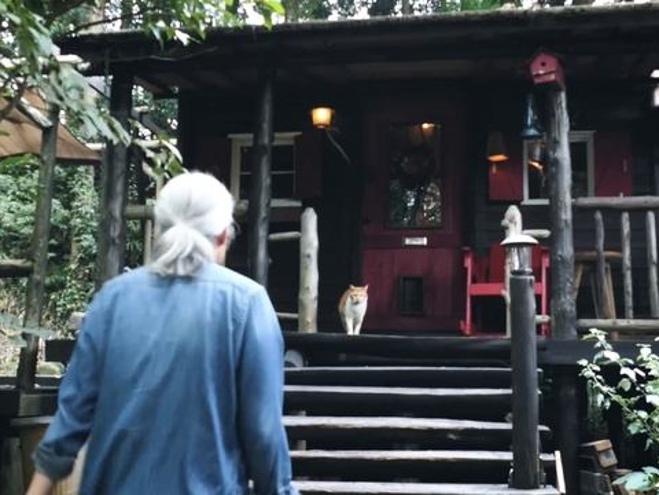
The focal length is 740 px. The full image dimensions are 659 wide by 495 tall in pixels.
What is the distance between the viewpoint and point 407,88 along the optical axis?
28.0ft

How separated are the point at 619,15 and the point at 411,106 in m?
3.10

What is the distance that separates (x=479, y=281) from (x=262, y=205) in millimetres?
2762

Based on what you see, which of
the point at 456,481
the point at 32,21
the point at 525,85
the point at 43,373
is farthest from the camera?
the point at 43,373

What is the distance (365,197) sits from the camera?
8614 millimetres

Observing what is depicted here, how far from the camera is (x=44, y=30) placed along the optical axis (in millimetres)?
3553

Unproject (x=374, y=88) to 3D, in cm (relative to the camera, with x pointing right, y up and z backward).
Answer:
(52, 183, -859)

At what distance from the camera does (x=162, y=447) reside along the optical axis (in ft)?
6.04

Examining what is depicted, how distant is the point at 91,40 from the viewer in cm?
661

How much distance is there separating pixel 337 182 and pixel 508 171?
1963 millimetres

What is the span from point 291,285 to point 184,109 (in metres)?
2.56

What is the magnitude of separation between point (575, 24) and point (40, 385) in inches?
241

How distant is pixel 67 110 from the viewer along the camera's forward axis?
4343 mm

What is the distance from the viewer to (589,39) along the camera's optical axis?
6.32 metres

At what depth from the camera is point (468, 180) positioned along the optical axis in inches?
332

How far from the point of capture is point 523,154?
27.2 ft

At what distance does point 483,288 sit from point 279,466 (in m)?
5.70

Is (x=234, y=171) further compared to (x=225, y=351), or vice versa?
(x=234, y=171)

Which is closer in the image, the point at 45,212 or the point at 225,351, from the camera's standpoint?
the point at 225,351

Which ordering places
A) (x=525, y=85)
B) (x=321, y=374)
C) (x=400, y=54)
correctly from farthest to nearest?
1. (x=525, y=85)
2. (x=400, y=54)
3. (x=321, y=374)

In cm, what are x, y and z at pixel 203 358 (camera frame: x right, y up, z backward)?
(-32, -28, -188)

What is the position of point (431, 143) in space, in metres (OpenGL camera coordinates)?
(1.19, 1.20, -8.63)

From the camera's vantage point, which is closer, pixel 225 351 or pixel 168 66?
pixel 225 351
